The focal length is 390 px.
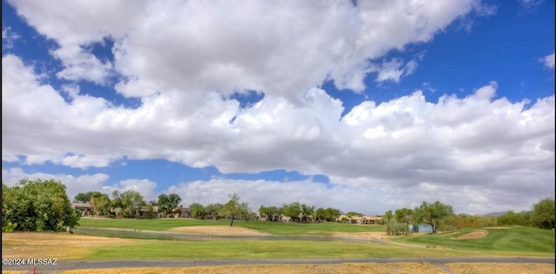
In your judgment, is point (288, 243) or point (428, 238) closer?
point (288, 243)

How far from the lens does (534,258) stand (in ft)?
130

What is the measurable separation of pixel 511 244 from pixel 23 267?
61124 millimetres

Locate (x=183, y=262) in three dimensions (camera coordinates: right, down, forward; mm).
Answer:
(-7276, 9690, 30422)

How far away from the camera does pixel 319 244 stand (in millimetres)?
50938

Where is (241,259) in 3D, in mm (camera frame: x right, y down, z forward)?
(-3045, 10137, 32500)

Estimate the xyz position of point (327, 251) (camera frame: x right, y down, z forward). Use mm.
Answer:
(5114, 11993, 41062)

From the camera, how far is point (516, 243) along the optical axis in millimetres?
58594

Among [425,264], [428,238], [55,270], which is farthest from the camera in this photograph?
[428,238]

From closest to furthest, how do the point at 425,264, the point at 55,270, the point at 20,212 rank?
the point at 55,270 < the point at 425,264 < the point at 20,212

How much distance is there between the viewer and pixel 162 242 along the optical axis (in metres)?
47.8

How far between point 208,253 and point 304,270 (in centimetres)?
1072

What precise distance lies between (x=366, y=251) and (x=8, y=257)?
33.4m

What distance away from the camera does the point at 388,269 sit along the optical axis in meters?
31.5

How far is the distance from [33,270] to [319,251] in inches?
1004

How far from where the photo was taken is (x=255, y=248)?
4216 centimetres

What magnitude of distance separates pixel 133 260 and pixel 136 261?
1.57 ft

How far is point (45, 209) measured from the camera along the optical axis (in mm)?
62938

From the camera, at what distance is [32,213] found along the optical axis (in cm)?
6206

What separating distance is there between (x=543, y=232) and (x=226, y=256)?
56.0 meters

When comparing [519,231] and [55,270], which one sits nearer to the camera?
[55,270]

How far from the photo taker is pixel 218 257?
33.3 metres

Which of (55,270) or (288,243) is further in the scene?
(288,243)
